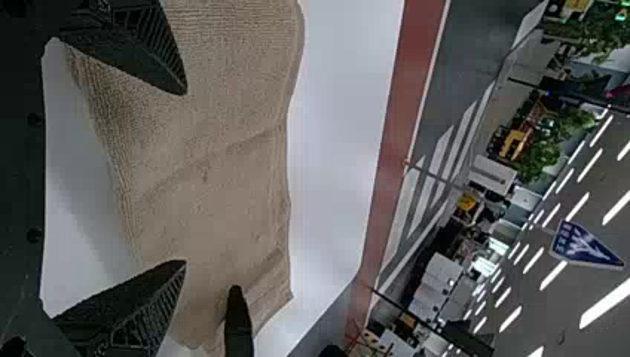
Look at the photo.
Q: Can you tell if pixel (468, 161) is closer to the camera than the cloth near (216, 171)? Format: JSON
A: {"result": false}
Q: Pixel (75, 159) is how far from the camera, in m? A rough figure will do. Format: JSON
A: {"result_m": 0.20}
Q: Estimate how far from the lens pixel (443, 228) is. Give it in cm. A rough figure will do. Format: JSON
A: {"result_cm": 736}
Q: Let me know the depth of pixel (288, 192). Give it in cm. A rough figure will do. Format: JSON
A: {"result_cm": 41}
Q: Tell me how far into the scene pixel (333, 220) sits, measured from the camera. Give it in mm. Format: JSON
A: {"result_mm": 586}
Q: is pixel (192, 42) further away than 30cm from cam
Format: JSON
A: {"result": false}
